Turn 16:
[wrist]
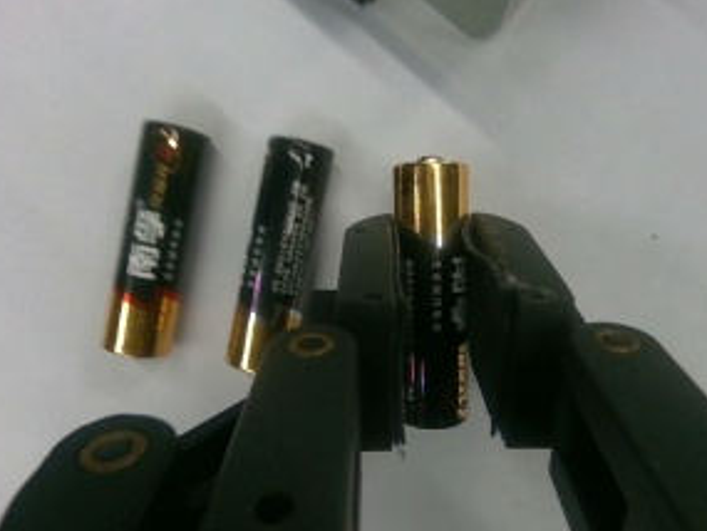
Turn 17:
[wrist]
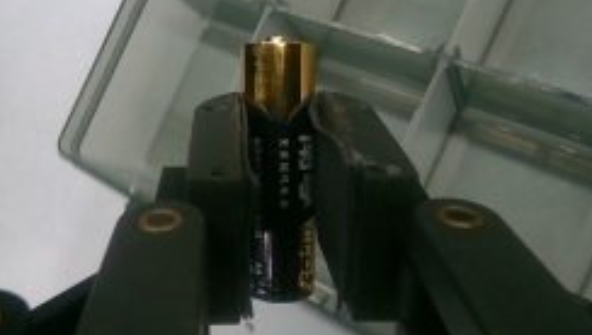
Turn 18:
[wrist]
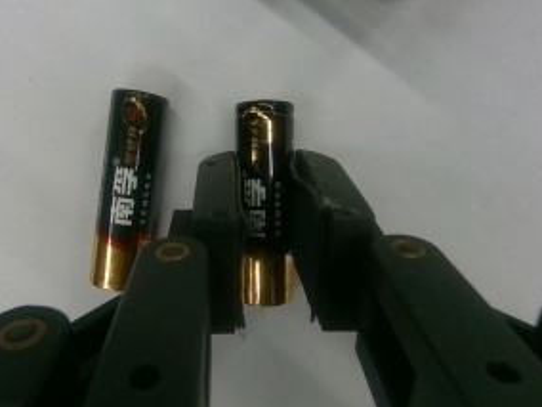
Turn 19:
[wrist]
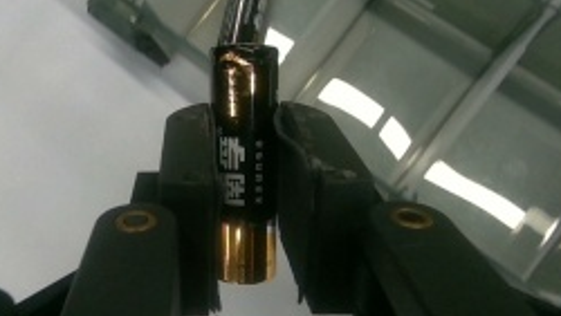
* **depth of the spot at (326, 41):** 16.3 cm
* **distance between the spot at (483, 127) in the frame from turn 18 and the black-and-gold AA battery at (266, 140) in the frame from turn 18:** 5.9 cm
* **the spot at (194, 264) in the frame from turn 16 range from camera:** 12.4 cm
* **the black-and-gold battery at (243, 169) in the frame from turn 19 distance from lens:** 8.9 cm
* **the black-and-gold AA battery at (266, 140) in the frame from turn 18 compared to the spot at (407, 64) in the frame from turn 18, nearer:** the black-and-gold AA battery at (266, 140) in the frame from turn 18
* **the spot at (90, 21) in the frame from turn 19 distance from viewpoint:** 18.6 cm
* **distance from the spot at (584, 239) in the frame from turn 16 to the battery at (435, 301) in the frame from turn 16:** 4.6 cm
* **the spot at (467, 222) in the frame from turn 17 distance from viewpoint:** 7.3 cm
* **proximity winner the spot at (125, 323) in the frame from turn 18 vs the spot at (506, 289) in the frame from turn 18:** the spot at (125, 323) in the frame from turn 18
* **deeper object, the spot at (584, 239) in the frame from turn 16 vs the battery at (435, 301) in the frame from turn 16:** the spot at (584, 239) in the frame from turn 16
